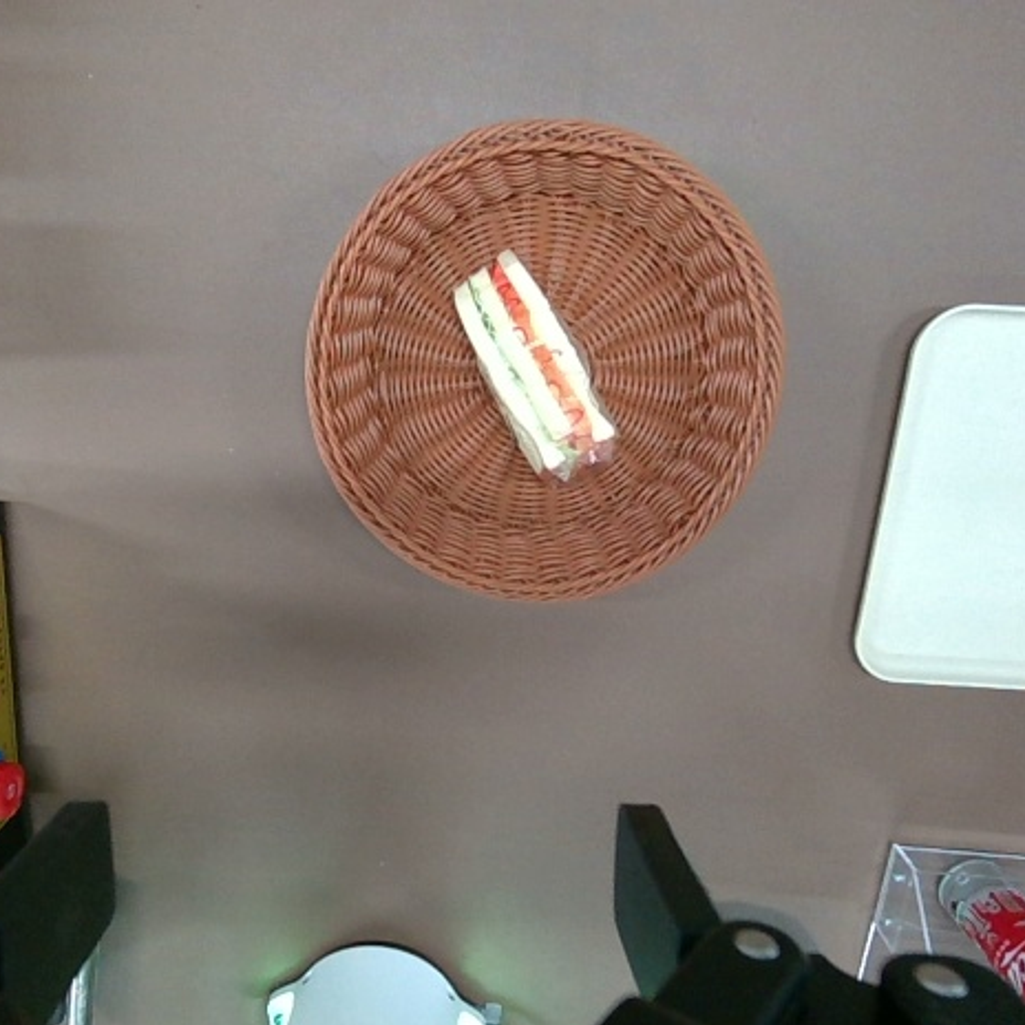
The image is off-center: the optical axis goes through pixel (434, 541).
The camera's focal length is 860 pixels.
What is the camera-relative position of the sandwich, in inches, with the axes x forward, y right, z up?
(19.4, 2.2, 4.0)
